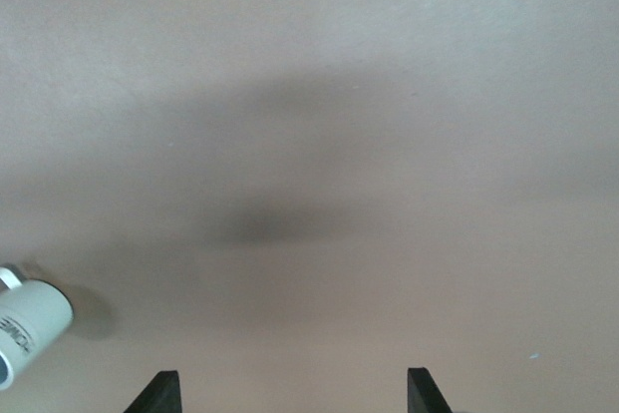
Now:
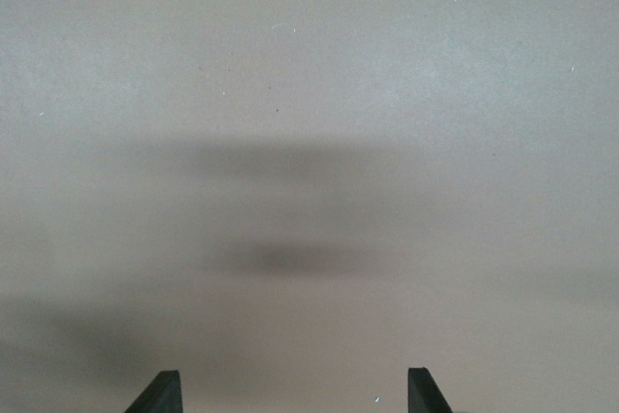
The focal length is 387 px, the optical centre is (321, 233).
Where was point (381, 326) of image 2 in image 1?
[537, 289]
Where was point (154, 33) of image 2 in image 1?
[275, 42]
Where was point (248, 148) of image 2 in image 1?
[387, 140]
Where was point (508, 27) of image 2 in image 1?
out of view
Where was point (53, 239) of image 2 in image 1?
[198, 261]
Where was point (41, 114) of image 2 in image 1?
[171, 146]
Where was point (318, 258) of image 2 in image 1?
[468, 236]
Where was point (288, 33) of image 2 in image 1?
[422, 12]
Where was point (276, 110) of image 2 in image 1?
[414, 96]
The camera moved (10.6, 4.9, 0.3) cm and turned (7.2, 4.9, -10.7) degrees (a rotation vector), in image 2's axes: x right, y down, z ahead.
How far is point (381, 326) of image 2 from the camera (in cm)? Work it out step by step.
Same point in image 1: (537, 289)
Lens distortion: small
With the camera's turn undone = (537, 289) rotated by (-7.2, -4.9, 10.7) degrees = (483, 372)
Disparity in x = 483 − 381 = 102 px
Pixels from centre = 483 − 321 = 162 px
Depth = (focal length × move right − pixels from centre × move ahead) / disparity = (387 × 10.6 − 162 × 0.3) / 102 = (4102.2 − 48.6) / 102 = 4053.6 / 102 = 39.7 cm
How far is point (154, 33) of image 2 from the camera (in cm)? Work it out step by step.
Same point in image 1: (275, 42)
Lens distortion: small
With the camera's turn undone = (275, 42) rotated by (-7.2, -4.9, 10.7) degrees = (275, 90)
Disparity in x = 275 − 154 = 121 px
Pixels from centre = 275 − 321 = -46 px
Depth = (focal length × move right − pixels from centre × move ahead) / disparity = (387 × 10.6 − (-46) × 0.3) / 121 = (4102.2 − (-13.8)) / 121 = 4116 / 121 = 34.0 cm
